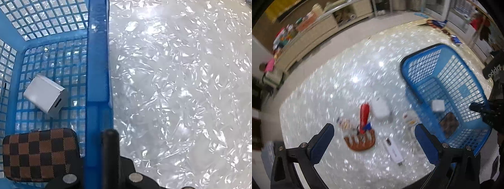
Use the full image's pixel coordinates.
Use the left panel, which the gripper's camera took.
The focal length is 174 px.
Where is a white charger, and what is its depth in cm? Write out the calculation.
Pixel: (45, 95)
Opposite edges: (37, 108), (56, 82)
Apparent span = sqrt((56 - 37)**2 + (108 - 82)**2) = 32 px
True span ~ 3.9 cm
Depth = focal length * true span / apparent span = 174 * 3.9 / 32 = 21.2 cm
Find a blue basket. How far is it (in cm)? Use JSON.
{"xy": [98, 25], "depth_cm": 8.3}
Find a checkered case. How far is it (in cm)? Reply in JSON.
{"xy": [41, 153], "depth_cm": 19.4}
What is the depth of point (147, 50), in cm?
23.1
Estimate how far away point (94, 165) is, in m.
0.070
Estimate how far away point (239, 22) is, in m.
0.215
